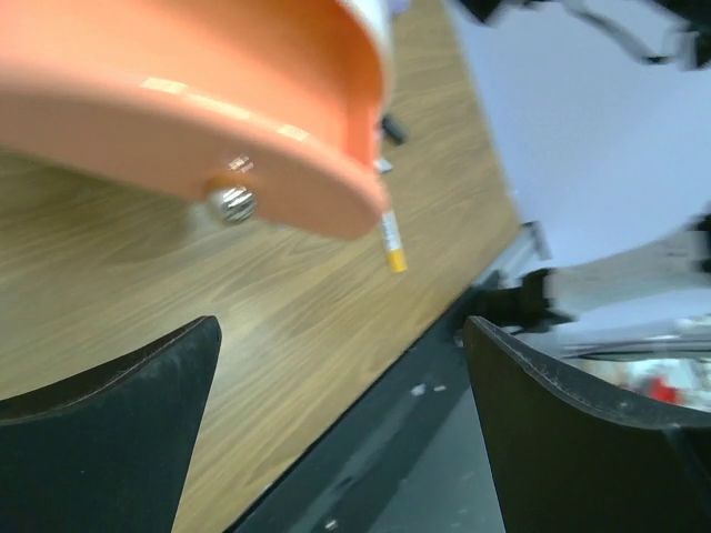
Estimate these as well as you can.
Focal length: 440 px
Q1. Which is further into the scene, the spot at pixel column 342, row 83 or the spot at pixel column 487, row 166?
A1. the spot at pixel column 487, row 166

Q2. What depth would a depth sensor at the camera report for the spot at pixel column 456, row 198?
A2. 0.735 meters

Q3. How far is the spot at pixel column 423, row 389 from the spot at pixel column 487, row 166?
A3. 0.465 meters

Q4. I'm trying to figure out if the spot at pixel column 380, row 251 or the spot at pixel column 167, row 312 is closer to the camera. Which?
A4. the spot at pixel column 167, row 312

